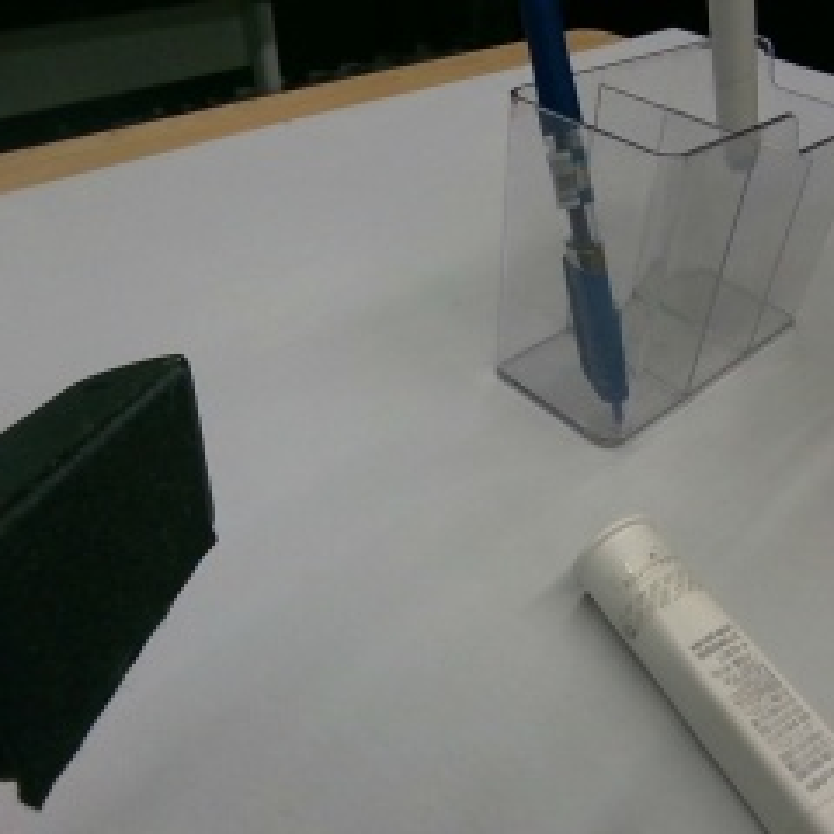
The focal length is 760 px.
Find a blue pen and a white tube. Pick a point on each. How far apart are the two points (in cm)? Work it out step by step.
Blue pen: at (589, 286), depth ≈ 22.7 cm
White tube: at (807, 790), depth ≈ 15.4 cm
Offset across the image ≈ 12.2 cm
Depth offset = 22.7 − 15.4 = 7.3 cm
Distance = √(offset across the image² + depth offset²) = √(12.2² + 7.3²) = 14.2 cm
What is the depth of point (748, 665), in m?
0.174
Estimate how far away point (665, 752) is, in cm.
17.9
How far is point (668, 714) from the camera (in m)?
0.187
